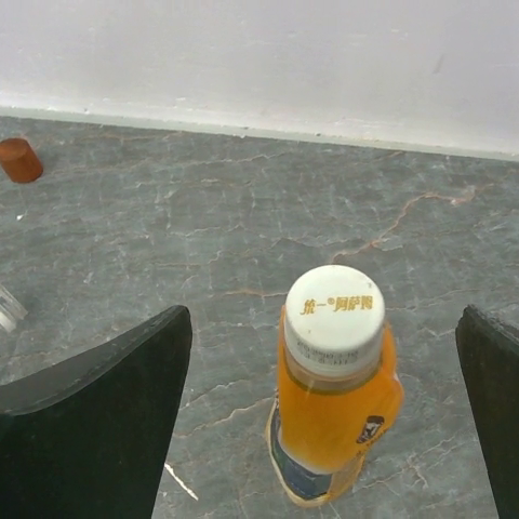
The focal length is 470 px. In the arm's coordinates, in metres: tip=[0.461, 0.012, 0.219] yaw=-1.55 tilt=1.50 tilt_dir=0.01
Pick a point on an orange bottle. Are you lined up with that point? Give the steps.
Orange bottle: pixel (338, 384)
Going straight down, the gripper lands at: (323, 313)
Error right in the picture ≈ 0.005 m
Error up in the picture ≈ -0.021 m
Picture right, in the arm's axes = (cos(yaw), sin(yaw)) = (cos(-1.55), sin(-1.55)) = (0.021, -1.000)
Picture up, in the arm's axes = (-sin(yaw), cos(yaw)) = (1.000, 0.021)
Move = error right * picture right + error up * picture up = 0.005 * (0.021, -1.000) + (-0.021) * (1.000, 0.021) = (-0.021, -0.005) m
Target = tip + move = (0.461, 0.012) + (-0.021, -0.005) = (0.440, 0.007) m
Length of the move = sqrt((-0.021)^2 + (-0.005)^2) = 0.022 m
Lined up (within 0.02 m)? 0.022 >= 0.02, so no
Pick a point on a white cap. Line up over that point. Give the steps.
White cap: pixel (335, 303)
Going straight down, the gripper lands at: (323, 313)
Error right in the picture ≈ 0.002 m
Error up in the picture ≈ -0.005 m, after correcting for the viewing angle (in raw pixels, the point is above the landing spot)
Picture right, in the arm's axes = (cos(yaw), sin(yaw)) = (cos(-1.55), sin(-1.55)) = (0.021, -1.000)
Picture up, in the arm's axes = (-sin(yaw), cos(yaw)) = (1.000, 0.021)
Move = error right * picture right + error up * picture up = 0.002 * (0.021, -1.000) + (-0.005) * (1.000, 0.021) = (-0.005, -0.002) m
Target = tip + move = (0.461, 0.012) + (-0.005, -0.002) = (0.456, 0.010) m
Length of the move = sqrt((-0.005)^2 + (-0.002)^2) = 0.005 m
Already lined up (within 0.02 m)? 0.005 < 0.02, so yes
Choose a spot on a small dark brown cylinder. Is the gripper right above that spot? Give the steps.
Small dark brown cylinder: pixel (14, 154)
Going straight down, the gripper lands at: (323, 313)
Error right in the picture ≈ -0.258 m
Error up in the picture ≈ 0.235 m
Picture right, in the arm's axes = (cos(yaw), sin(yaw)) = (cos(-1.55), sin(-1.55)) = (0.021, -1.000)
Picture up, in the arm's axes = (-sin(yaw), cos(yaw)) = (1.000, 0.021)
Move = error right * picture right + error up * picture up = -0.258 * (0.021, -1.000) + 0.235 * (1.000, 0.021) = (0.230, 0.263) m
Target = tip + move = (0.461, 0.012) + (0.230, 0.263) = (0.691, 0.275) m
Length of the move = sqrt(0.230^2 + 0.263^2) = 0.349 m
Lined up (within 0.02 m)? 0.349 >= 0.02, so no
